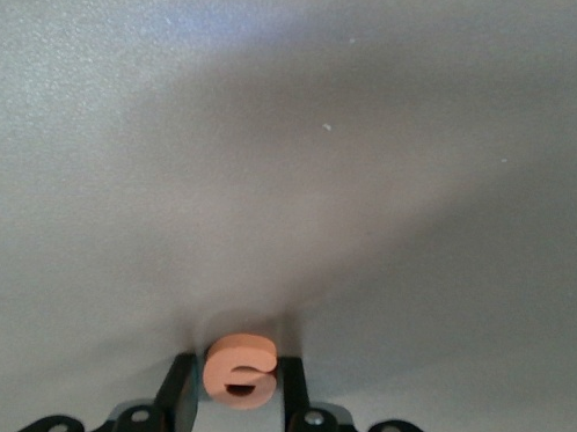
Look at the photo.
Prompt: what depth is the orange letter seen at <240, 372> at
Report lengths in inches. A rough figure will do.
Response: Roughly 6 inches from the viewpoint.

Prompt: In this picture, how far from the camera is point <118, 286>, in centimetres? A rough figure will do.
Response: 15 centimetres or so.

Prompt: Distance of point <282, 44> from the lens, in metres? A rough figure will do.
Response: I'd estimate 0.12 metres.

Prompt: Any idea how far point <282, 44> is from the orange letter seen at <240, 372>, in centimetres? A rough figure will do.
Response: Around 10 centimetres, point to point.

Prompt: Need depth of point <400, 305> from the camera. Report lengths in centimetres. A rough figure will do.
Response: Its depth is about 15 centimetres.

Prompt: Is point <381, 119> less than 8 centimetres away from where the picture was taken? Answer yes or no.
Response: no

